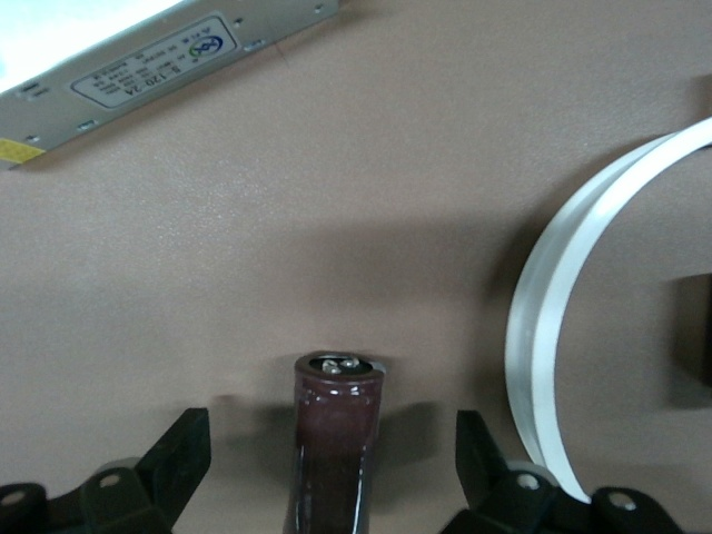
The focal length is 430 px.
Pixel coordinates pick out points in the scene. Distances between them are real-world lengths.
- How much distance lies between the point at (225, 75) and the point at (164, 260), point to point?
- 68 millimetres.
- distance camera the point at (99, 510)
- 94 millimetres.
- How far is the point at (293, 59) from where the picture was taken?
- 148 millimetres.
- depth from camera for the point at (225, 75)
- 148 millimetres.
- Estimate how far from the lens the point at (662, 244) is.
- 155 millimetres.
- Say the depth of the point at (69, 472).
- 159 millimetres.
